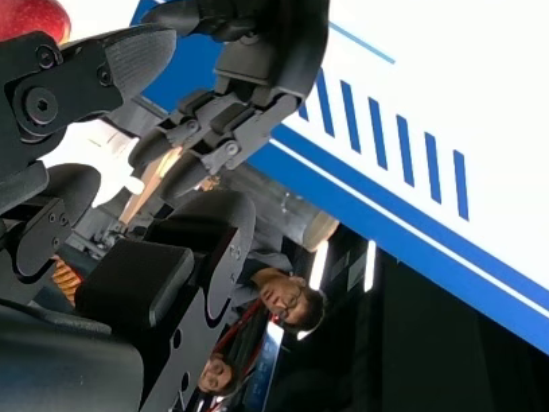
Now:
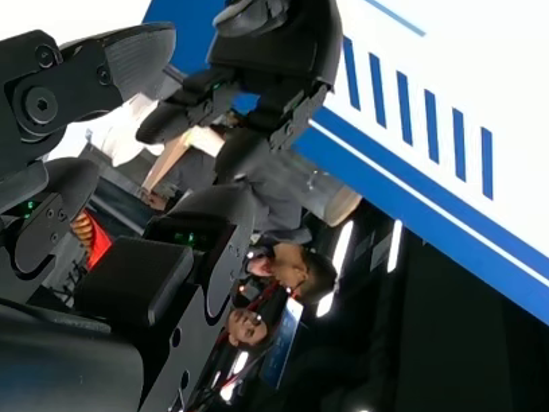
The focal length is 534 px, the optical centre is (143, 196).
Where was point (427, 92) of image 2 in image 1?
[399, 117]
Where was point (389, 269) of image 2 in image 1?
[366, 289]
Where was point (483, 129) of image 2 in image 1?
[456, 152]
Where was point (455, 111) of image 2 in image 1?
[427, 135]
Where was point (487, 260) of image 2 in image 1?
[467, 281]
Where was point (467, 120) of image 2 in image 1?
[439, 144]
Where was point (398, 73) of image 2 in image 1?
[370, 99]
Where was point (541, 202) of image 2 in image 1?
[515, 222]
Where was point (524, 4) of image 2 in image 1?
[486, 31]
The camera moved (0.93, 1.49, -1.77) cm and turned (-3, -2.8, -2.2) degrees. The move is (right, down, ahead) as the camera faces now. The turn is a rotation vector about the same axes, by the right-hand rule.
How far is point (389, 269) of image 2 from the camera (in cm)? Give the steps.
In image 1: (366, 289)
Lens distortion: small
With the camera's turn undone = (366, 289) rotated by (3, 2.8, 2.2) degrees = (392, 271)
Shift in x = 392 - 389 = 3 px, too small to triangulate
Estimated depth ≈ 444.1 cm
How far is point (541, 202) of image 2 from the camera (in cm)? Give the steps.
In image 1: (515, 222)
Lens distortion: too large to triangulate
Estimated depth ≈ 103.1 cm
